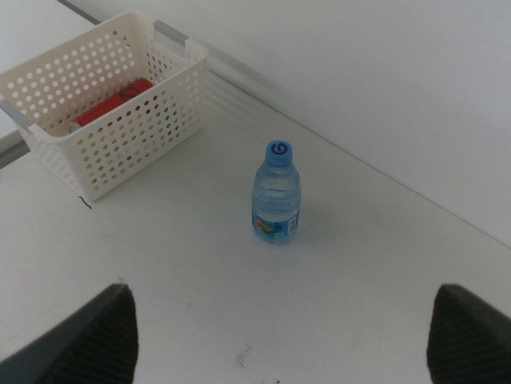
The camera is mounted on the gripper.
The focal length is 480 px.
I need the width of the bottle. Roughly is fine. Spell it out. six centimetres
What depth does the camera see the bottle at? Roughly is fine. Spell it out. fifty-seven centimetres
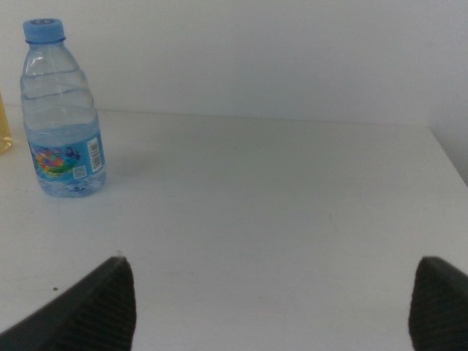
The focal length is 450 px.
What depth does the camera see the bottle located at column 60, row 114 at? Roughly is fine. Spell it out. forty centimetres
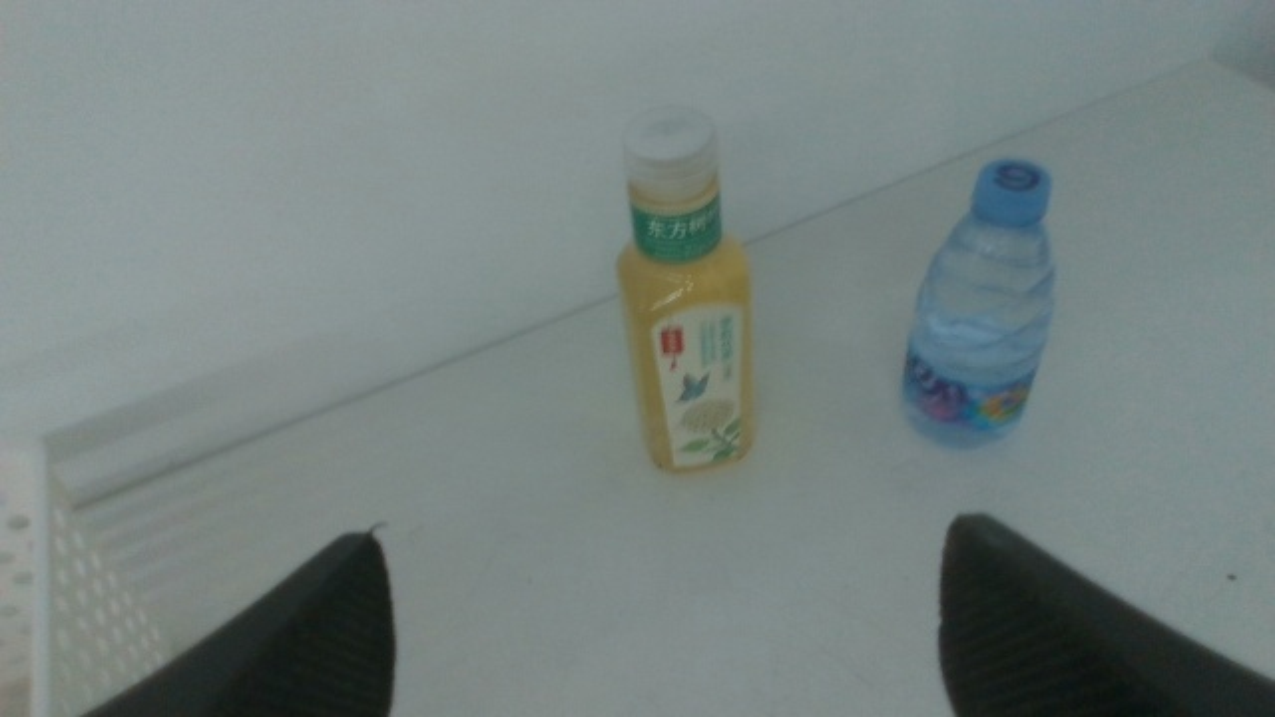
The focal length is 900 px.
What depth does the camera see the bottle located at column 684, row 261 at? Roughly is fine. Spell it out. forty centimetres
